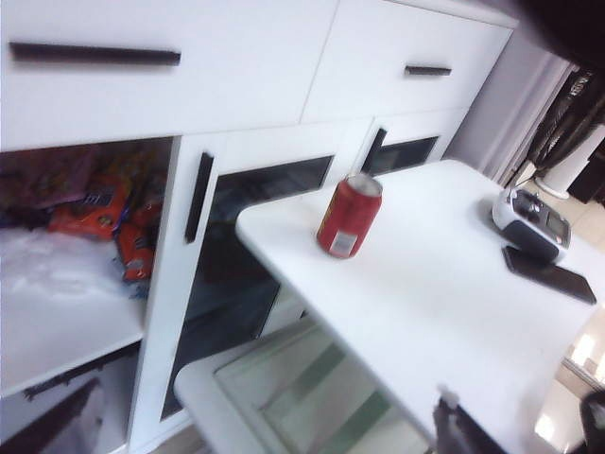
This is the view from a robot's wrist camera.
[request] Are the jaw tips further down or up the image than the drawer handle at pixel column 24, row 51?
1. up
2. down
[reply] 2
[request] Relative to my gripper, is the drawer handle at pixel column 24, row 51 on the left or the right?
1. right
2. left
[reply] 2
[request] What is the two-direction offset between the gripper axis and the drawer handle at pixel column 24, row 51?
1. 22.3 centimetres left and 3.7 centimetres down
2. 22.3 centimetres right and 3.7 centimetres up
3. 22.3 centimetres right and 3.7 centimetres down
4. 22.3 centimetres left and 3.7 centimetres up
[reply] 4
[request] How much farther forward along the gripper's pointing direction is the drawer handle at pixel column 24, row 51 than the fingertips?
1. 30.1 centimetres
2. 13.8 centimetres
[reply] 1
